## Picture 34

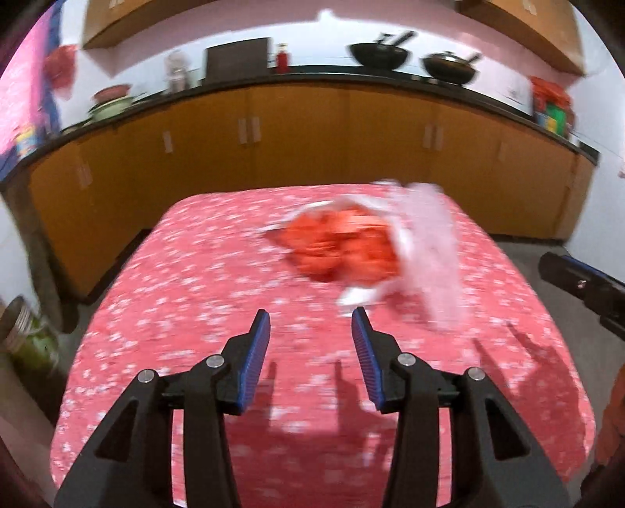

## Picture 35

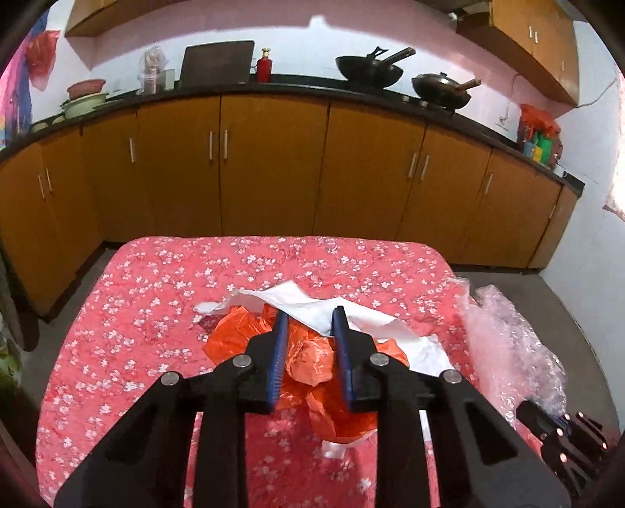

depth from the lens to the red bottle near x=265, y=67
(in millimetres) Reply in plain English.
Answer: Somewhere near 954 mm.
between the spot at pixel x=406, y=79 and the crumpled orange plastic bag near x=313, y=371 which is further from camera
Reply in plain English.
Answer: It's the spot at pixel x=406, y=79.
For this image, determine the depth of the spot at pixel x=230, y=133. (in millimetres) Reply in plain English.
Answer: Its depth is about 740 mm.
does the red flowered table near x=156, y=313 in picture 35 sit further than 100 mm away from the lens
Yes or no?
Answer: yes
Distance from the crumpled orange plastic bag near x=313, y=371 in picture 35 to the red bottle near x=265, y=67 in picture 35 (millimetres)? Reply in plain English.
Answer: It comes to 1354 mm.
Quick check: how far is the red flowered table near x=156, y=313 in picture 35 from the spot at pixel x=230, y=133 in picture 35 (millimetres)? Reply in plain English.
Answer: ~722 mm
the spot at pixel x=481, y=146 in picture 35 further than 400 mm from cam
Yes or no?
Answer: yes
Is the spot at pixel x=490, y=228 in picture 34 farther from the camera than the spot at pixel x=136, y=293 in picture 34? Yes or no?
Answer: yes
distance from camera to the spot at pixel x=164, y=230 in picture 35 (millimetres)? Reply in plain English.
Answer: It's about 940 mm away.
